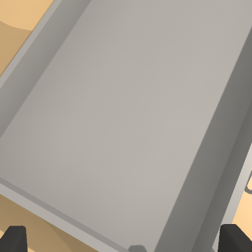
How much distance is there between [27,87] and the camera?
175 mm

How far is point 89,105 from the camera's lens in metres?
0.179

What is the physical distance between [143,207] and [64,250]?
0.051 metres

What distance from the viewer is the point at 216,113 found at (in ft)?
0.585

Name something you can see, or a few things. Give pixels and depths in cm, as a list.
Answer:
- tray [135,118]: 17.7 cm

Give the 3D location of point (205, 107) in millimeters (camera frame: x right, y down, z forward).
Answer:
(51, -12, 180)

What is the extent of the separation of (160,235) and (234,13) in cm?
16.2

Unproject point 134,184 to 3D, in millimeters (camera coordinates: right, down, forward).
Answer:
(5, 35, 163)

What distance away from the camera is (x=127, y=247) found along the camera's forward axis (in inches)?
5.99

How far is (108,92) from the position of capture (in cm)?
18.2

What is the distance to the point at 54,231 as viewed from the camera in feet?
0.514

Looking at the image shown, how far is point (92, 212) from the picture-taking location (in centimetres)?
15.8

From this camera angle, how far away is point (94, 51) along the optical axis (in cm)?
19.2

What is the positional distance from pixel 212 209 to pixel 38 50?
0.139m
